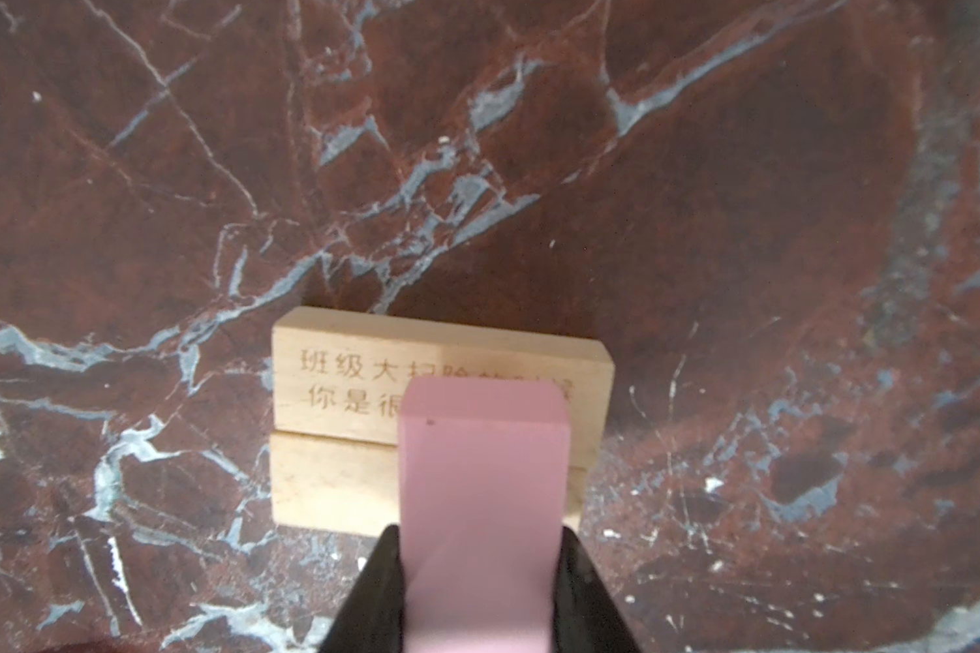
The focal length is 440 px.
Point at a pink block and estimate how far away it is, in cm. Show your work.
Location: (485, 432)
Edge pixels: (400, 529), (560, 529)
Size in pixels = 560 - 400 = 160 px
Actual size: about 2.8 cm
Depth = focal length * actual size / size in pixels = 440 * 2.8 / 160 = 7.7 cm
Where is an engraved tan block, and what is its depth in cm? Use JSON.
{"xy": [351, 359], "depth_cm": 9.7}
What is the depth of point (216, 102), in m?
0.100
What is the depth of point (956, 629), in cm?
12.2
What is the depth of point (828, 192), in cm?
9.6
